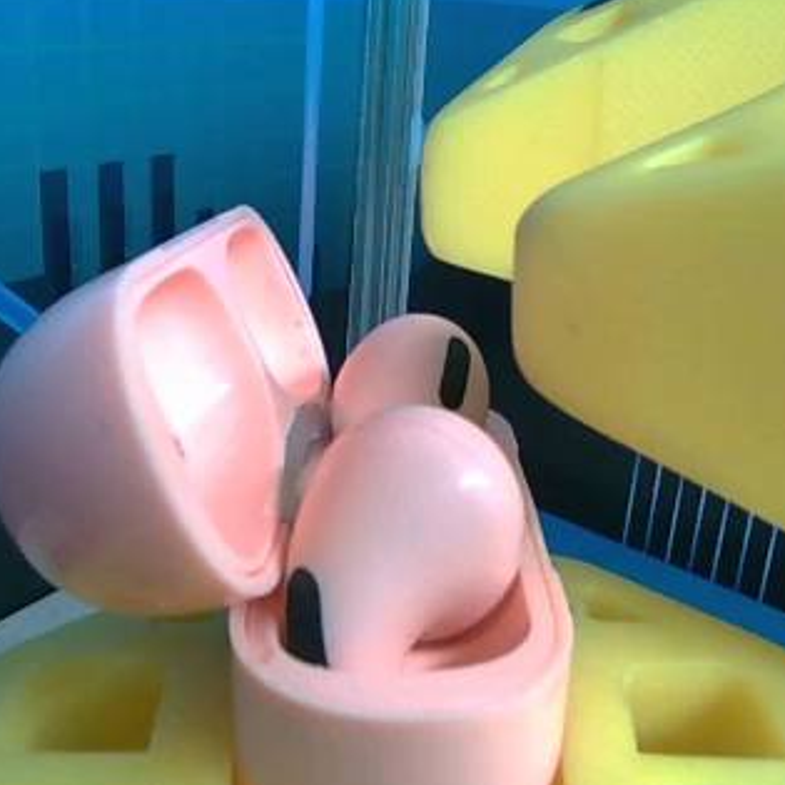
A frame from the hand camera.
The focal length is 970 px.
Q: To slide the lid toward the centre of the photo, which side of it should you push on, right or left?
A: left
Q: Between saying the lid is on the photo's right and saying it is on the photo's left, which is the mistake, the first or the second?
A: the first
